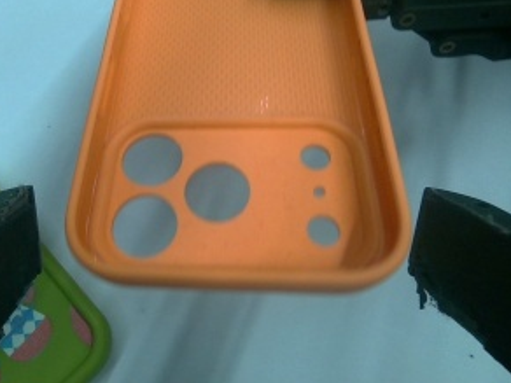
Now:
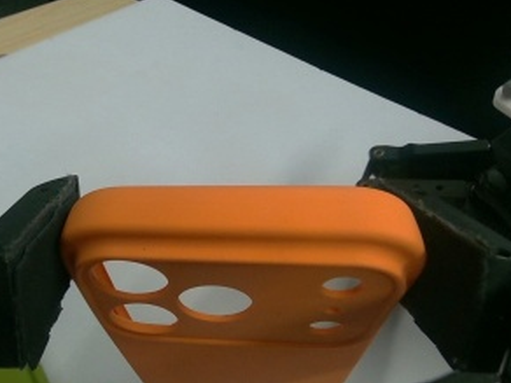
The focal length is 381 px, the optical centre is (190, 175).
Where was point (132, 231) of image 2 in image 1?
moved
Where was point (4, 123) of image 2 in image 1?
out of view
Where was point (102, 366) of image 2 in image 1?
[63, 177]
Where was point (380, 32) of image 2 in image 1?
out of view
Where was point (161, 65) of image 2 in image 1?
out of view
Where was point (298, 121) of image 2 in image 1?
out of view
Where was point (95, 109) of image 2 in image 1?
out of view
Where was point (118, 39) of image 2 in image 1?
out of view
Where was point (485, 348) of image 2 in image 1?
on the gripper
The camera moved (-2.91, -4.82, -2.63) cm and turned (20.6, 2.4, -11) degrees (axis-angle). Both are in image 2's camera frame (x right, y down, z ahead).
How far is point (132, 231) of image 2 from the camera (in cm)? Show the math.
Same point in image 1: it moved, so can't triangulate
Estimated depth ≈ 7.3 cm
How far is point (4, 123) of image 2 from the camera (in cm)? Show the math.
Same point in image 1: out of view, so can't triangulate
Estimated depth ≈ 30.7 cm
